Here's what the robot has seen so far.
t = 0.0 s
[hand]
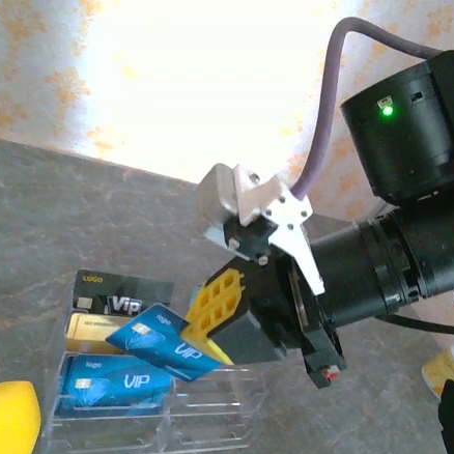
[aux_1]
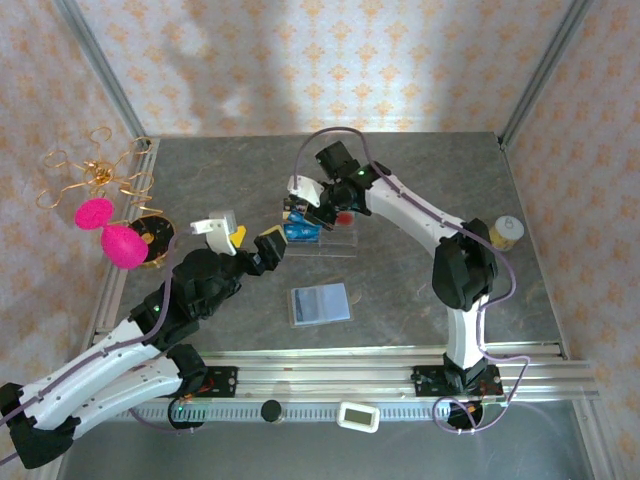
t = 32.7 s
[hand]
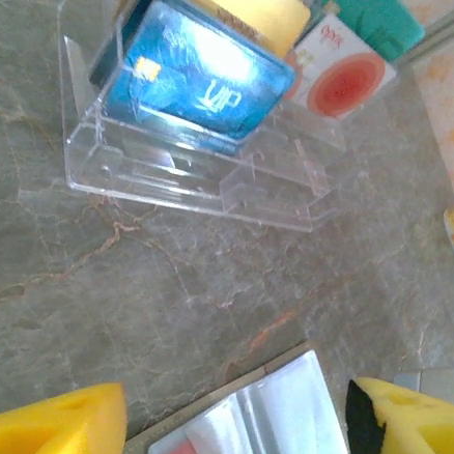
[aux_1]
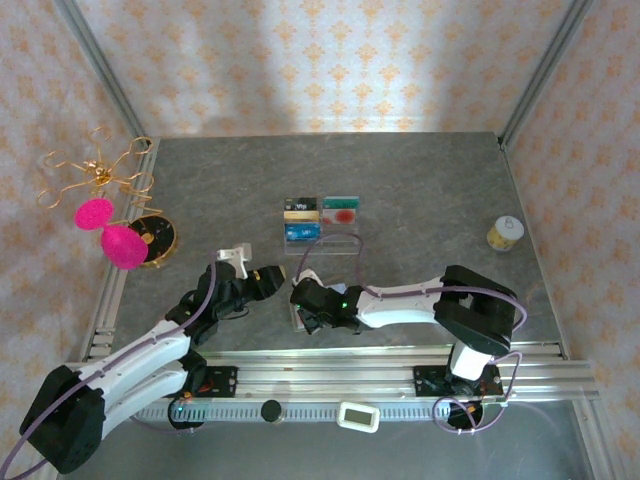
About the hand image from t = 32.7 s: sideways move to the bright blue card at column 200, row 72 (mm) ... left: 17
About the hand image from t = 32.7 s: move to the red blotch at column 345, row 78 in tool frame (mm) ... right: 67 / up: 58 / forward: 208
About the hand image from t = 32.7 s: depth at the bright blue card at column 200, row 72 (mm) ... 186
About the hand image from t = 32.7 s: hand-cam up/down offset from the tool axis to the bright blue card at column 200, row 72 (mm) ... up: 64
